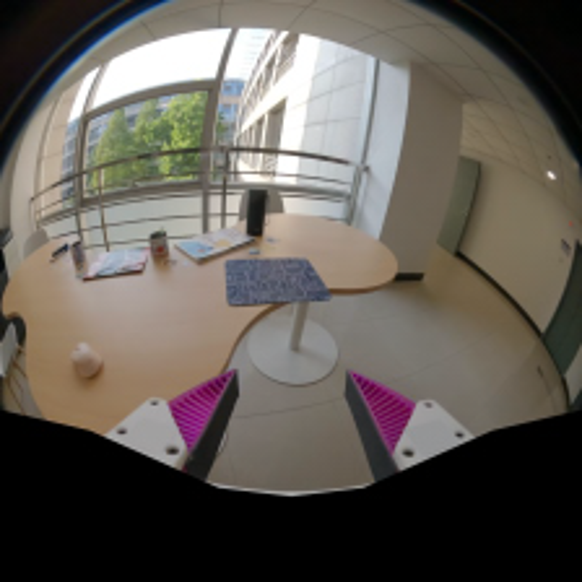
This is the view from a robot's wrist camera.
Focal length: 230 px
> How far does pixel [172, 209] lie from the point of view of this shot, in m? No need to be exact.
1.8 m
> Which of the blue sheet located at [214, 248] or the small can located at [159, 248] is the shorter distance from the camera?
the small can
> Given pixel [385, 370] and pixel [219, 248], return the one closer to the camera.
pixel [219, 248]
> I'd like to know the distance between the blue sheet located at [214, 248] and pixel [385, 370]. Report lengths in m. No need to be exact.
1.3 m
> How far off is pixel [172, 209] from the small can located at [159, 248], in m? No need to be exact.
1.4 m
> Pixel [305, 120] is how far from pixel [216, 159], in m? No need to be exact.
2.1 m
